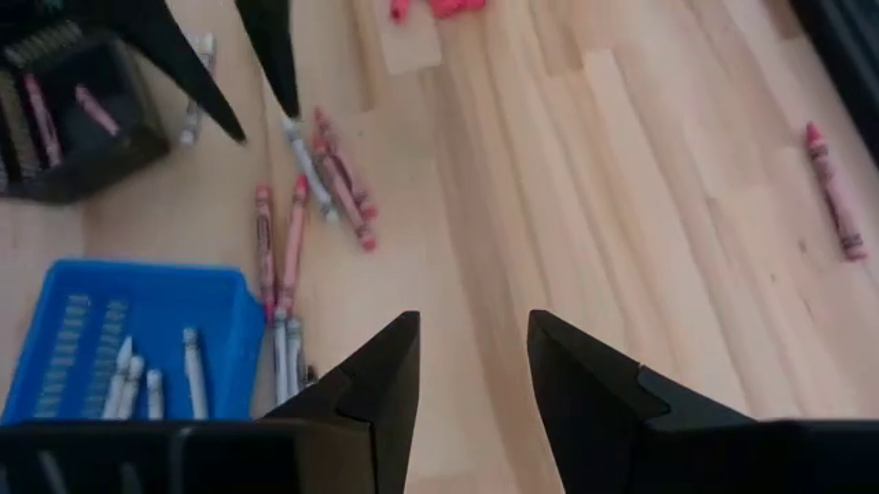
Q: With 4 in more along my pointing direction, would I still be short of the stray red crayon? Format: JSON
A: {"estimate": true}
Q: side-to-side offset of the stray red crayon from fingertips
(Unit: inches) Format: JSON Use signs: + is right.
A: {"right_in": 9.4}
